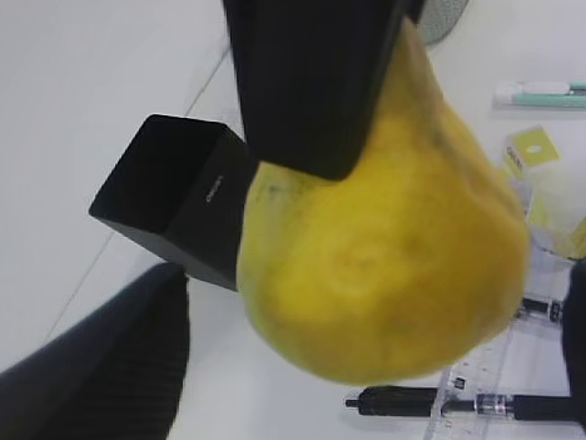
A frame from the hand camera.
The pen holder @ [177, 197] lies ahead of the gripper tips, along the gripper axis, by 215mm.
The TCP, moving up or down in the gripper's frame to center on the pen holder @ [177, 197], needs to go 81mm down.
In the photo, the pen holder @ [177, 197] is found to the left of the gripper.
